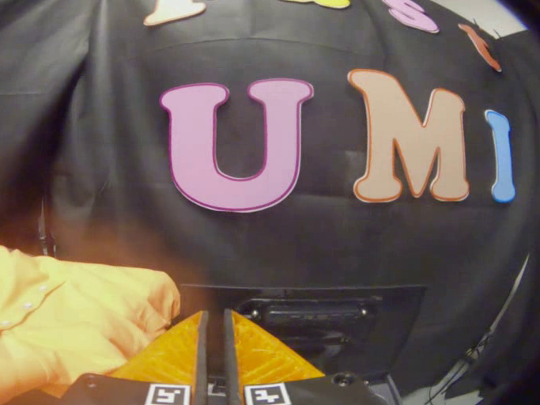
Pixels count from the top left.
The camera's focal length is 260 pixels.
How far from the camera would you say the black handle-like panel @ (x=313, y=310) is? Roughly 286 mm
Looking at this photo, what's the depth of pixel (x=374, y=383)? Roughly 300 mm
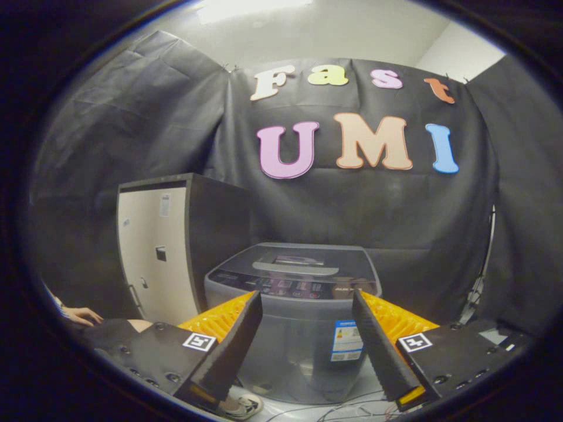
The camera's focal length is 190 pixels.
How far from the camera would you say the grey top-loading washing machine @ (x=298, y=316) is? Roughly 287 mm
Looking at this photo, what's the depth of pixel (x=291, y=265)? Roughly 450 mm
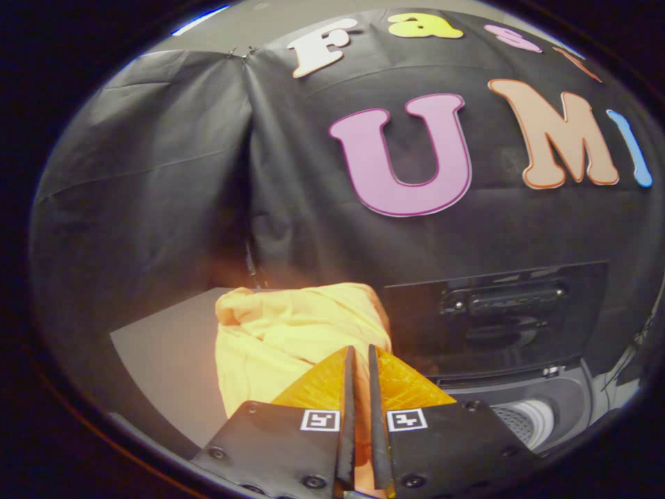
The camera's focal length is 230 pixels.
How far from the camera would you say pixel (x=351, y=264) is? Roughly 563 mm
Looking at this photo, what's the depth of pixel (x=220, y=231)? Roughly 532 mm
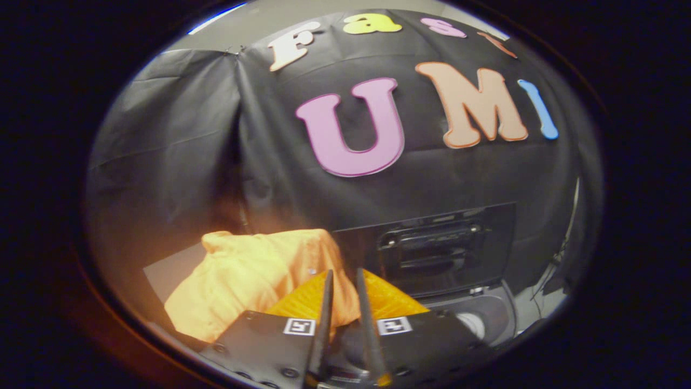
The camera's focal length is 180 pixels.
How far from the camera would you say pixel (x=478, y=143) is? Roughly 350 mm
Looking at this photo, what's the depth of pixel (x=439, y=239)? Roughly 255 mm
